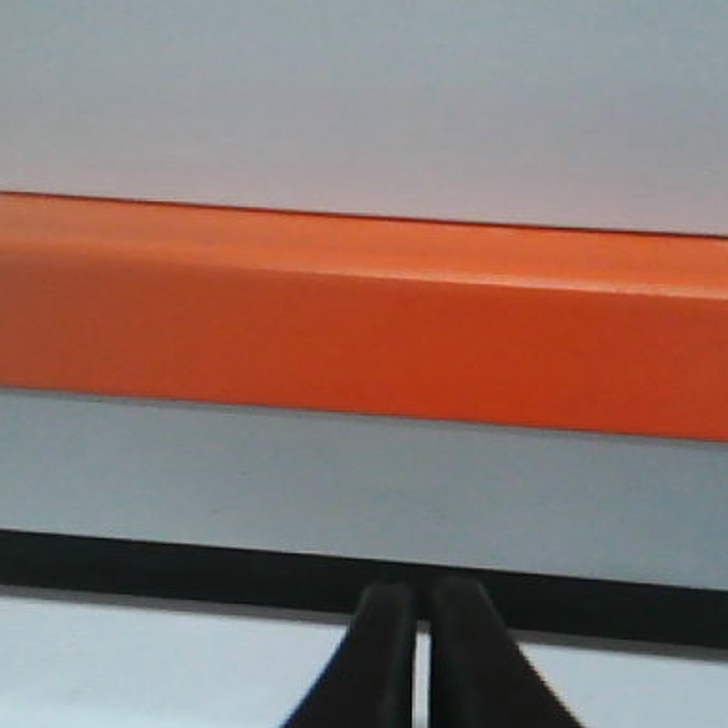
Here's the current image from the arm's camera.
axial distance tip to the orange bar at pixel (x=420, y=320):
4.8 centimeters
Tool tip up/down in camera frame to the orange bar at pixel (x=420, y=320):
Up
